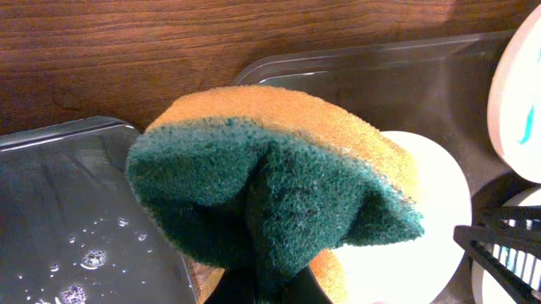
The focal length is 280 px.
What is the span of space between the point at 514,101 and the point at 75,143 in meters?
0.36

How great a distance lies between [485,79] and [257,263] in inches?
11.33

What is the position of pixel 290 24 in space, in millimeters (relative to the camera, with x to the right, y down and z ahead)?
(14, -95, 204)

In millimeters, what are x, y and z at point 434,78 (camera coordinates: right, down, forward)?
(144, -65, 239)

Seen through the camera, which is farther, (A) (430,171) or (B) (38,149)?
(A) (430,171)

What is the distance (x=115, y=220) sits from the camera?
202 mm

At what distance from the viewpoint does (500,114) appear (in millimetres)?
227

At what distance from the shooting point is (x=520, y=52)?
0.711 feet

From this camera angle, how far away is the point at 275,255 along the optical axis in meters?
0.07

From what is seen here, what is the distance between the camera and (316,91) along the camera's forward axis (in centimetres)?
21.7

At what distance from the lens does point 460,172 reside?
0.789 feet

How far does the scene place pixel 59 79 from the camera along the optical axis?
0.18m

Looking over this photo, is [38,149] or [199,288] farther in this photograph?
[199,288]

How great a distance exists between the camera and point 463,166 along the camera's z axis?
0.868ft

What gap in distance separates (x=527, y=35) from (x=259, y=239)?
27.4 cm

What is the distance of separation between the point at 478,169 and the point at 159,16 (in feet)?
1.03

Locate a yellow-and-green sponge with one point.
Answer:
(279, 169)

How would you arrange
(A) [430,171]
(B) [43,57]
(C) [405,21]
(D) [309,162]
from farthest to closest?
(A) [430,171] > (C) [405,21] > (B) [43,57] > (D) [309,162]
